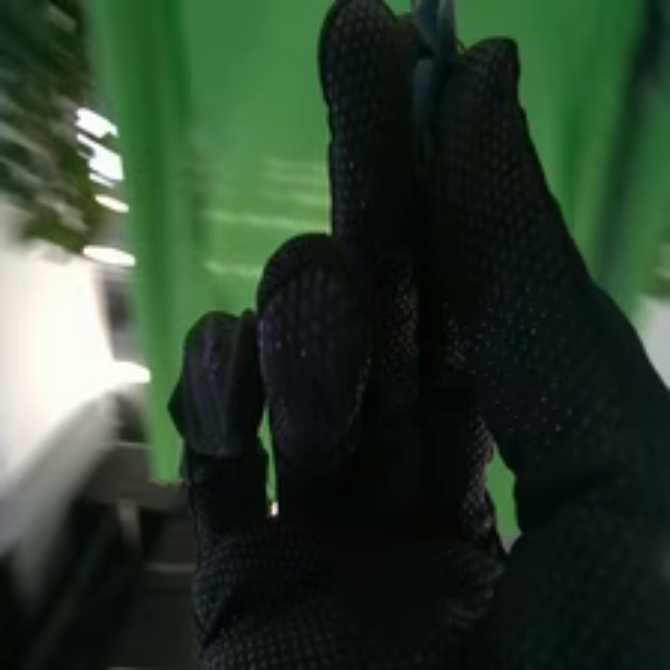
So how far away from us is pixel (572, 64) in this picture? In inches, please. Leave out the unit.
41.1
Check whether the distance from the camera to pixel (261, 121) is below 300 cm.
Yes.
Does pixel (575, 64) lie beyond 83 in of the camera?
No.
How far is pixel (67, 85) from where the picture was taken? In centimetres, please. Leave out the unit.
224.9
